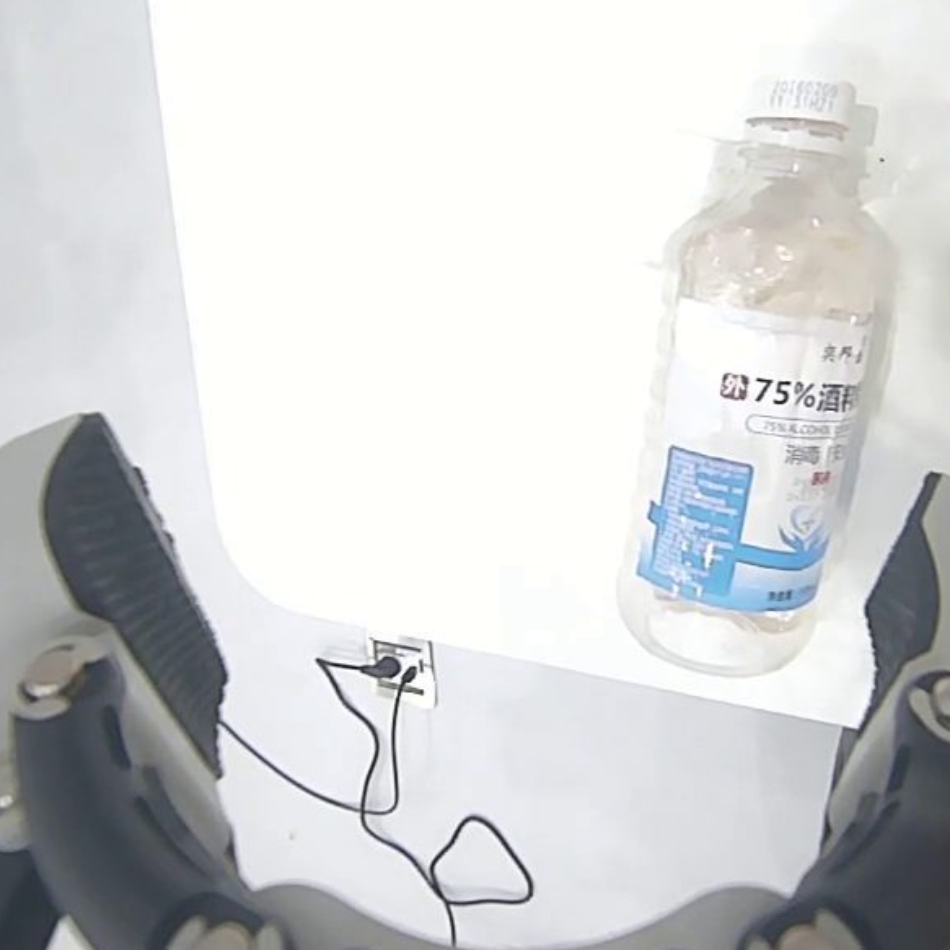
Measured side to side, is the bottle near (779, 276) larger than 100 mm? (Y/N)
N
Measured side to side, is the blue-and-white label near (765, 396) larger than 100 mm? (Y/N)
N
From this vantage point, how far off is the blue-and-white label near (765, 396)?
roughly 219 mm
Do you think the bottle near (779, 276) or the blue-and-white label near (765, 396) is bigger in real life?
the bottle
